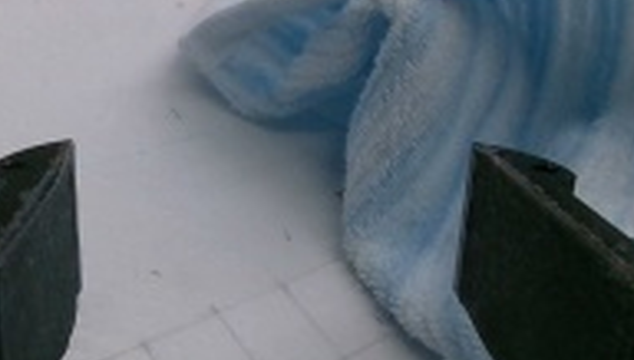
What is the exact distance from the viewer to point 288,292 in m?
0.179

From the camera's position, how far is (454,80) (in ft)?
0.684

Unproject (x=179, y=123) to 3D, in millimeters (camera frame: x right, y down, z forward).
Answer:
(-43, -17, 218)

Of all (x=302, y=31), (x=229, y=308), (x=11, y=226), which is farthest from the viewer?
(x=302, y=31)

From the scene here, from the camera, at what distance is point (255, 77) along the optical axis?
227 mm

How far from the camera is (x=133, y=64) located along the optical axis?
0.234 metres

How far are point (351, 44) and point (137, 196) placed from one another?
7.7 centimetres

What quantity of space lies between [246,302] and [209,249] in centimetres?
1.8

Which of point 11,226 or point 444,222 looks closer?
point 11,226

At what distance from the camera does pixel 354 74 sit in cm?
21.9

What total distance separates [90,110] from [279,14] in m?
0.064

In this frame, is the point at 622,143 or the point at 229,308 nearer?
the point at 229,308

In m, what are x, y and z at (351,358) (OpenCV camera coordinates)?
(0.007, 0.041, 0.169)

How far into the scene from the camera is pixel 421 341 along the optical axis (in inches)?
7.04

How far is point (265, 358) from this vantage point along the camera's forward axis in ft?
0.528

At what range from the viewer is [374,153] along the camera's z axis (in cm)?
20.4

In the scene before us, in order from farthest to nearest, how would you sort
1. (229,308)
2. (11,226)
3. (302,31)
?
(302,31) > (229,308) > (11,226)

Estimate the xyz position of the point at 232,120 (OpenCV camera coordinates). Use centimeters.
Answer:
(-2.7, -1.9, 22.7)

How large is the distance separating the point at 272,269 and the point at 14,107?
9.0 cm

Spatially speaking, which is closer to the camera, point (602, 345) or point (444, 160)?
point (602, 345)

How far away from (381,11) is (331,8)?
16mm

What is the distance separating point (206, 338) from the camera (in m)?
0.160
